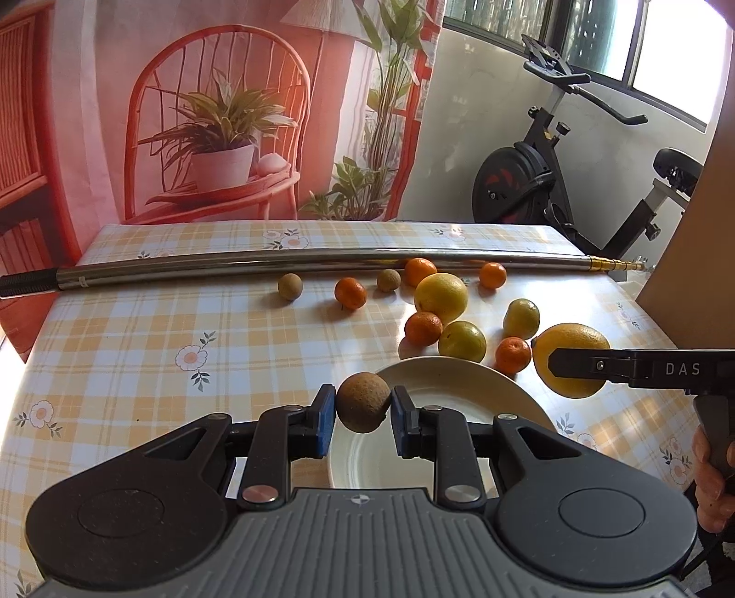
Prompt: Which one is more in the foreground, the surface at (136, 411) or the surface at (601, 279)?
Response: surface at (136, 411)

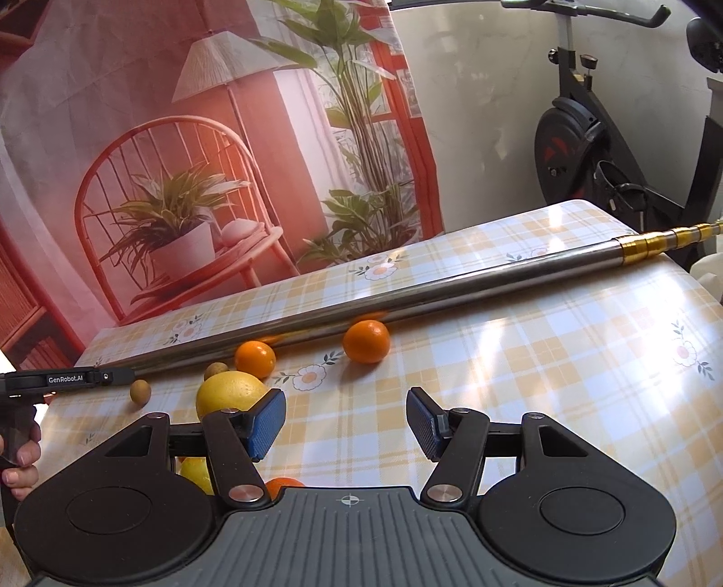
Prompt: Which one is more in the foreground, the surface at (79, 286) or the surface at (554, 381)?
Response: surface at (554, 381)

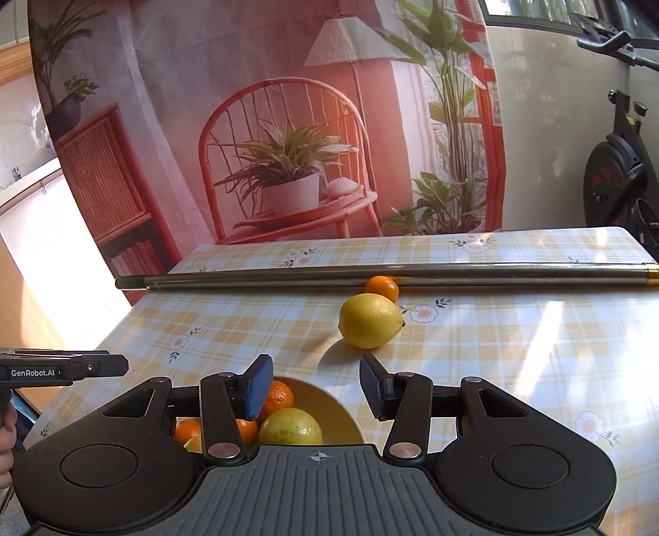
Prompt: Which one is more in the foreground, the surface at (545, 410) or the surface at (467, 49)?
Response: surface at (545, 410)

